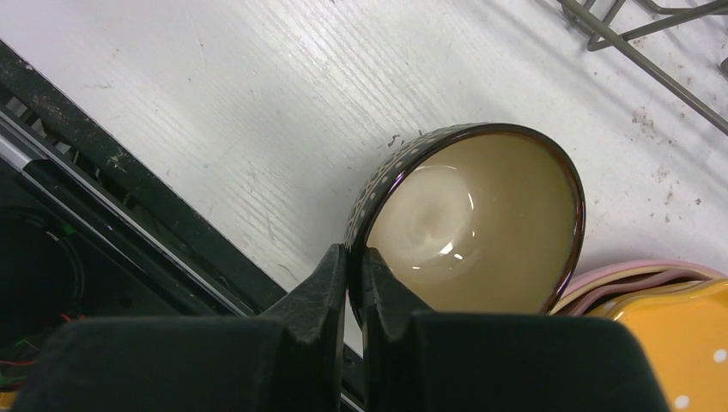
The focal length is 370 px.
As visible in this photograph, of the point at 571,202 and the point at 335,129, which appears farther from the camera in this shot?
the point at 335,129

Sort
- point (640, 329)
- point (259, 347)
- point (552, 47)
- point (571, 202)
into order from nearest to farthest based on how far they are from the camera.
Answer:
1. point (259, 347)
2. point (571, 202)
3. point (640, 329)
4. point (552, 47)

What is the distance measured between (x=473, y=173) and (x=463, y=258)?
0.158 feet

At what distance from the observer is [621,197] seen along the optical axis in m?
0.23

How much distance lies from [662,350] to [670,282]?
36 mm

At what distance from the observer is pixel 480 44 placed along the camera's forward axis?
0.21 meters

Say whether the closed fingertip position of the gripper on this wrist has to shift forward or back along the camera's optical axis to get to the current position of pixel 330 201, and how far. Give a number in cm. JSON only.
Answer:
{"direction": "forward", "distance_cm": 6.7}

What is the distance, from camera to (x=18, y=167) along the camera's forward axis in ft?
0.65

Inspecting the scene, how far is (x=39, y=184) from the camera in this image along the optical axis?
201mm

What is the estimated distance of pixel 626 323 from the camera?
18.6 cm

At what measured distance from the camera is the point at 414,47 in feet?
0.67

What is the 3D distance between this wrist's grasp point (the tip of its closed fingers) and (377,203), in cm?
2.8

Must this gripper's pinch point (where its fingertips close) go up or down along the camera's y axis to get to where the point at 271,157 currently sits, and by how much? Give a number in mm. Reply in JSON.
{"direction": "up", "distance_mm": 45}

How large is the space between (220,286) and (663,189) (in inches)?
11.16

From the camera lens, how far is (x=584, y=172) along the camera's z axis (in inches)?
8.88

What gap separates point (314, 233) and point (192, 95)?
0.10 meters

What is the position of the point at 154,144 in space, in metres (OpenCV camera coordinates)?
(-0.114, -0.033, 0.203)

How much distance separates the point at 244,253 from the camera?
0.22 meters

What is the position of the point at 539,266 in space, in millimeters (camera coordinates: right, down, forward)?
(86, 29, 179)

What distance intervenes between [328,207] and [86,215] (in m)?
0.14

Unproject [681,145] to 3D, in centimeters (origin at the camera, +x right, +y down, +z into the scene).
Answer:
(19.8, -3.7, 22.7)

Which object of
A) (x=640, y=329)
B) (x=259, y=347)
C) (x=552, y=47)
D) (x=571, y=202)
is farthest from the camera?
(x=552, y=47)

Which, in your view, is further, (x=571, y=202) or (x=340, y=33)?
(x=340, y=33)

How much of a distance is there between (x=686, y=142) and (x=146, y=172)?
325mm

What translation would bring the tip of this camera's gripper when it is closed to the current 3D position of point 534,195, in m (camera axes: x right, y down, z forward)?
(0.084, -0.023, 0.024)

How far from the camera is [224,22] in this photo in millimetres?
194
